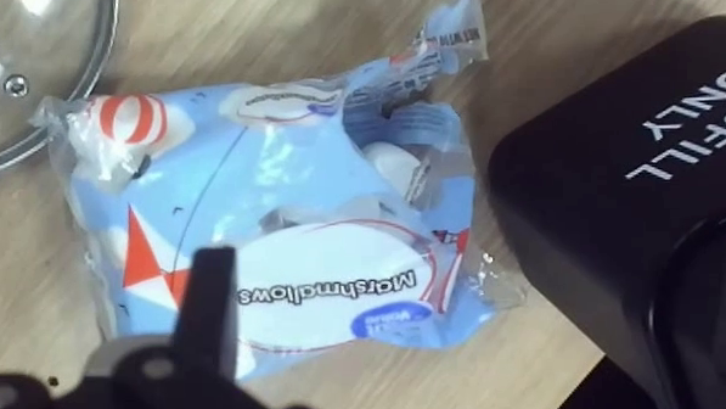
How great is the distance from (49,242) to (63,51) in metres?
0.095

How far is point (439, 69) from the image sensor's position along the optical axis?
0.420 meters

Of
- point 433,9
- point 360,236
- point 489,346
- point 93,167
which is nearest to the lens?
point 93,167

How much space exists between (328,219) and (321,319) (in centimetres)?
5.2

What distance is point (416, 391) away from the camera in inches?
21.25

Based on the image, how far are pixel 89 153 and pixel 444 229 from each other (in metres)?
0.171

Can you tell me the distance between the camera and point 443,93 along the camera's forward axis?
0.473 m

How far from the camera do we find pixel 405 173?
43.3 centimetres

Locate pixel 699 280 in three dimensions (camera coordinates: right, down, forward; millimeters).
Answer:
(121, 27, 328)

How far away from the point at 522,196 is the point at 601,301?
78 mm

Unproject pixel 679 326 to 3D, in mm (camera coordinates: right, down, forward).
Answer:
(117, 45, 338)

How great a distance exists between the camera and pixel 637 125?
1.373 feet

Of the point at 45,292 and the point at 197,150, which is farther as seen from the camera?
the point at 45,292

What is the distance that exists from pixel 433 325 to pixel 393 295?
49mm

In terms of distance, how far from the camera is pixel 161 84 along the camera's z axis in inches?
16.45

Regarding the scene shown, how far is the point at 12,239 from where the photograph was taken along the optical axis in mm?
419

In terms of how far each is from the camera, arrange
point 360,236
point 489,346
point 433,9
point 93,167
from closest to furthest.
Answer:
point 93,167 → point 360,236 → point 433,9 → point 489,346

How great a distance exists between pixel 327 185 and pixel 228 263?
25.6cm

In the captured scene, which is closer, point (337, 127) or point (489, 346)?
point (337, 127)

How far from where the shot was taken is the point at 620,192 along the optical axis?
15.02 inches

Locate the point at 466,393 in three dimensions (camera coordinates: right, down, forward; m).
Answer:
(0.063, 0.116, 0.554)

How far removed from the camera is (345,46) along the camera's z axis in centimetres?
44.5

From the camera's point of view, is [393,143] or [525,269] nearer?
[393,143]
